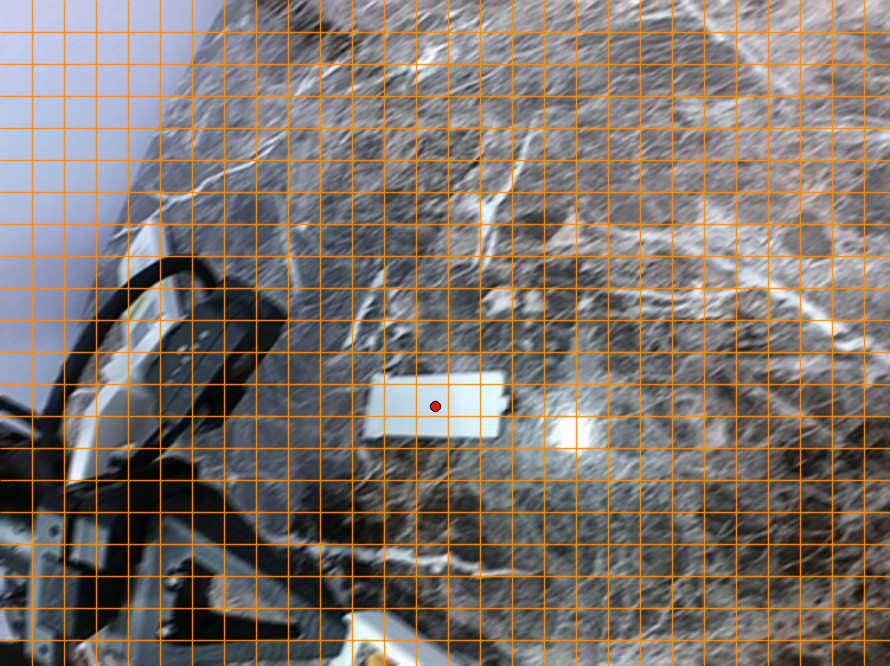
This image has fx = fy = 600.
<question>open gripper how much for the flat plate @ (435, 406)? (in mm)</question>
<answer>24</answer>
